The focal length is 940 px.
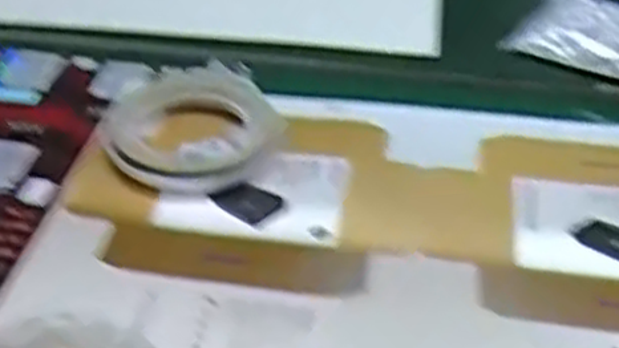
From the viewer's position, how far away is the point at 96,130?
69.8cm

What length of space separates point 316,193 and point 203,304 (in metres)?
0.13

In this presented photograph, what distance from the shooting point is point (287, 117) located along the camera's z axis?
715mm

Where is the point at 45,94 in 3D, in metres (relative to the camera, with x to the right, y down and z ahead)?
(-0.214, -0.064, 0.756)

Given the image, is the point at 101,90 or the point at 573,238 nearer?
the point at 573,238

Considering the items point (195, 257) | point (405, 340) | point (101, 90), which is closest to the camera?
point (405, 340)

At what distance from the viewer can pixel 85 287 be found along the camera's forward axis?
58.1cm

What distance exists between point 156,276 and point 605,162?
334 millimetres

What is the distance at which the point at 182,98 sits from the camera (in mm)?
727

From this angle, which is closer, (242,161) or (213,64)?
(242,161)

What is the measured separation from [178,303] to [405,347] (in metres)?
0.14

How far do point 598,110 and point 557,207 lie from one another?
0.415ft

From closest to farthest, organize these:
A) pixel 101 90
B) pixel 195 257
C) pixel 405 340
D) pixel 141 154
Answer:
pixel 405 340
pixel 195 257
pixel 141 154
pixel 101 90

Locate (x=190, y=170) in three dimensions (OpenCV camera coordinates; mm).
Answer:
(-84, -2, 663)

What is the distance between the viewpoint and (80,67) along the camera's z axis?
30.23 inches

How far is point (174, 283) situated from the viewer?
594mm

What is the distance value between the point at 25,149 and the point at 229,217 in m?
0.17

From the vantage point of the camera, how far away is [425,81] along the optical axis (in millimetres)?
762

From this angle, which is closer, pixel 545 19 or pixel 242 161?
pixel 242 161

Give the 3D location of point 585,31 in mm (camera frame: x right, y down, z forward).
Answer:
(221, -114, 785)

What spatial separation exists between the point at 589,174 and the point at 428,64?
6.41 inches

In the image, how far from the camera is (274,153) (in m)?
0.68

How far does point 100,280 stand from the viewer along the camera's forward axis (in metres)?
0.59
